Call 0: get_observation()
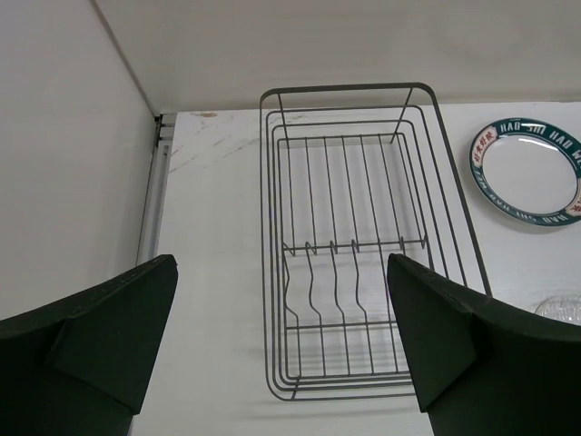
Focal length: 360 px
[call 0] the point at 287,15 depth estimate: 47.0 centimetres.
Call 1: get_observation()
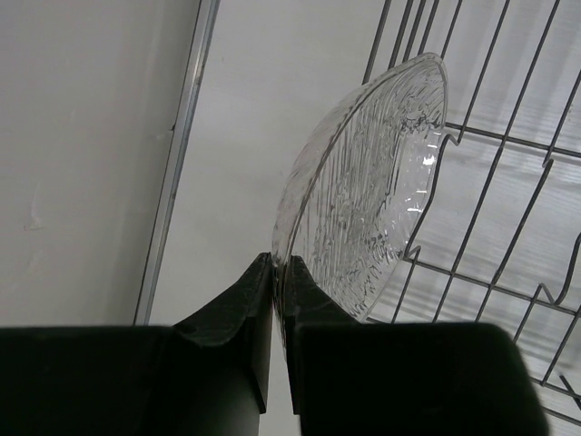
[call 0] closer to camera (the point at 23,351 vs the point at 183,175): The point at 23,351.
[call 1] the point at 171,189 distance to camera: 37.0 centimetres.
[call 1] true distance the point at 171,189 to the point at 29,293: 15.3 centimetres.
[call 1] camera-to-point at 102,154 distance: 32.0 centimetres.
